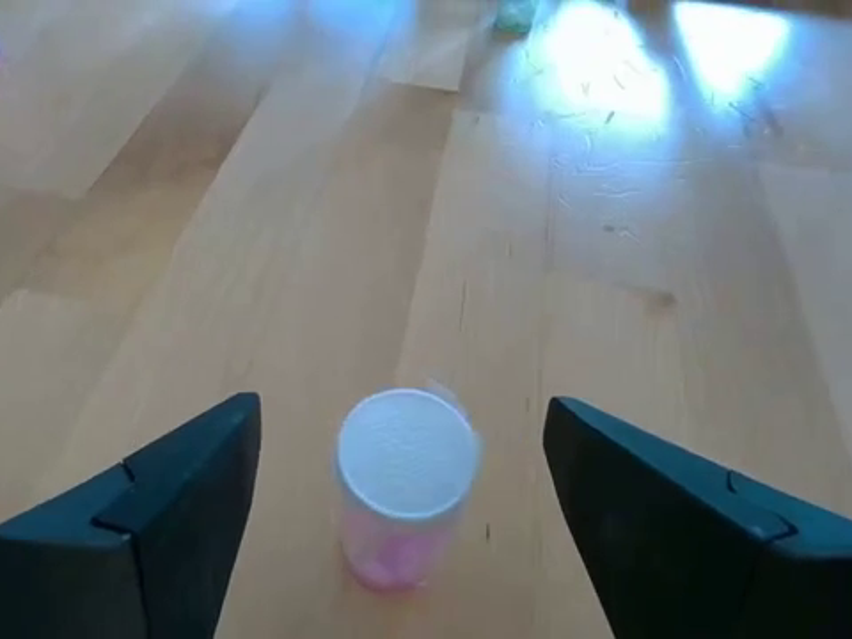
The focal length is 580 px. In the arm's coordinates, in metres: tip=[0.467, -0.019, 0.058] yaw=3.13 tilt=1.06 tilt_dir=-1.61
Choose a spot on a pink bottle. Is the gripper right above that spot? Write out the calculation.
Pink bottle: at (400, 483)
Spot straight below the gripper: (405, 425)
Offset right in the image: about -0.002 m
Offset up in the image: about -0.012 m
Image right, in the arm's axes = (cos(yaw), sin(yaw)) = (cos(3.13), sin(3.13)) = (-1.000, 0.012)
Image up, in the arm's axes = (-sin(yaw), cos(yaw)) = (-0.012, -1.000)
Move = offset right * image right + offset up * image up = -0.002 * (-1.000, 0.012) + (-0.012) * (-0.012, -1.000) = (0.002, 0.012) m
New position = tip + move = (0.467, -0.019) + (0.002, 0.012) = (0.469, -0.007) m
Length of the move = sqrt(0.002^2 + 0.012^2) = 0.012 m
Lined up (within 0.02 m)? 0.012 < 0.02, so yes
